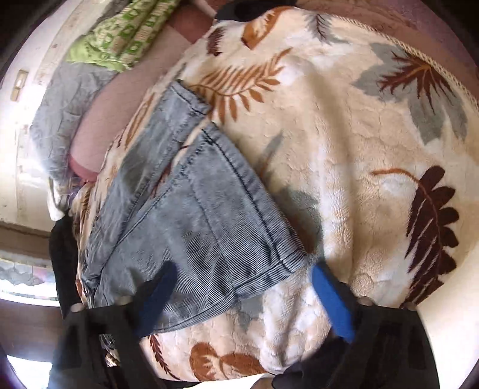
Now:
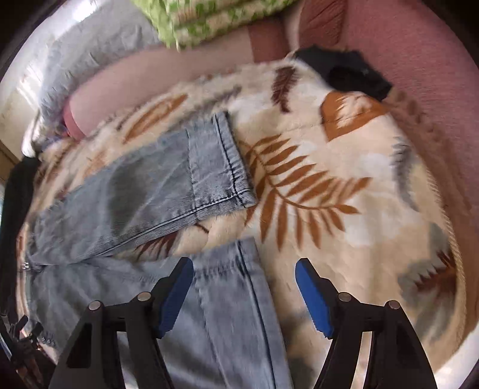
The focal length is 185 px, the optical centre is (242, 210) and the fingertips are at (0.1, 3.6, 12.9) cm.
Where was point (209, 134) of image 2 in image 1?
[171, 97]
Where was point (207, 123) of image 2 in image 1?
[169, 93]
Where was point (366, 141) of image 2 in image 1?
[281, 31]
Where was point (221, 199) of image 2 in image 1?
[187, 120]
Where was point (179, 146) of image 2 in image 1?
[158, 119]
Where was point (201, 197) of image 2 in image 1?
[176, 129]
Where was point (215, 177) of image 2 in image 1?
[181, 113]
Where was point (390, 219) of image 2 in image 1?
[319, 57]
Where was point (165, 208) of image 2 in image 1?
[159, 153]
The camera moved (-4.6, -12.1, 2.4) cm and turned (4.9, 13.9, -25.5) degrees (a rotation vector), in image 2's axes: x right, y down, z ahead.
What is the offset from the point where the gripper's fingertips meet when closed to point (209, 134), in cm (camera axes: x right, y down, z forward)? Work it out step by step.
Match in image 1: (171, 97)
Lens distortion: too large to triangulate
Depth ≈ 23.8 cm
Right of the camera ≈ -4.6 cm
Down from the camera ≈ -10.6 cm
From the fingertips = (right, down, depth) - fingertips = (-4.6, -10.6, 23.8) - (0.1, 3.6, 12.9) = (-4.7, -14.2, 10.9) cm
Between the fingers? no
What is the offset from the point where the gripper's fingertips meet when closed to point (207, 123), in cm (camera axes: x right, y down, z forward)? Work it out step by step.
Match in image 1: (169, 93)
Lens distortion: too large to triangulate
Depth ≈ 25.5 cm
Right of the camera ≈ -5.4 cm
Down from the camera ≈ -13.3 cm
From the fingertips = (right, down, depth) - fingertips = (-5.4, -13.3, 25.5) - (0.1, 3.6, 12.9) = (-5.5, -16.9, 12.6) cm
Between the fingers? no
